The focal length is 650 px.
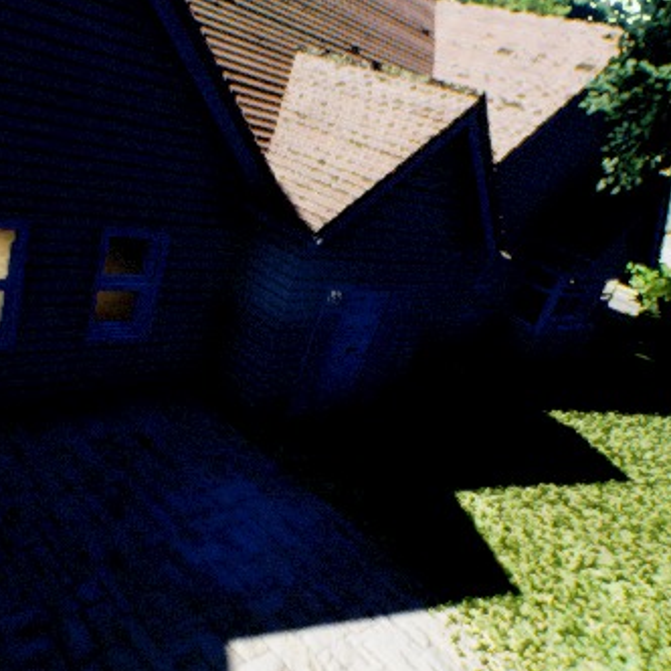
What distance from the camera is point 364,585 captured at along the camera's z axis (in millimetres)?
7244

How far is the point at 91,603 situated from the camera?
5643 millimetres

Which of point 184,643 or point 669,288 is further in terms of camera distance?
point 669,288

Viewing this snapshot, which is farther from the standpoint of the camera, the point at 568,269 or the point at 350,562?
the point at 568,269

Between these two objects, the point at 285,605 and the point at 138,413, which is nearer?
the point at 285,605

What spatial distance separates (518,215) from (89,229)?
1118 cm

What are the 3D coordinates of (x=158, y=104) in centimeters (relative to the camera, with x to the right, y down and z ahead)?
(-218, -276, 786)

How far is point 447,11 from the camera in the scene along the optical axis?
59.1 ft

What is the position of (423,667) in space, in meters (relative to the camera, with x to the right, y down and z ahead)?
(0.85, 3.35, 6.36)

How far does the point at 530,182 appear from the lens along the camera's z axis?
626 inches

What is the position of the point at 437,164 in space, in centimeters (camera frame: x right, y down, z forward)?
(152, -264, 1068)

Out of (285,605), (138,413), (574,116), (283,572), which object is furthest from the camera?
(574,116)

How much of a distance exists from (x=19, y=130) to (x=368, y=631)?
6437mm

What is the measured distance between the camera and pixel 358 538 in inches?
317

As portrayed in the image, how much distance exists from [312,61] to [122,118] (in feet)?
15.5

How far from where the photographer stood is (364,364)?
11815 mm

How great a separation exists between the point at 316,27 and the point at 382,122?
416cm

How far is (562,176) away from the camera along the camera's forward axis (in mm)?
17012

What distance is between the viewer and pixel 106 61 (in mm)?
7168

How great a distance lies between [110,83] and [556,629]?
8.14m

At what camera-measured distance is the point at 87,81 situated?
23.3ft

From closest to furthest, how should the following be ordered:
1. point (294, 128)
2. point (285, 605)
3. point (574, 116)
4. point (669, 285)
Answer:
point (285, 605) < point (294, 128) < point (574, 116) < point (669, 285)

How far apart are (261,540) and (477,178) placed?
6.64 meters
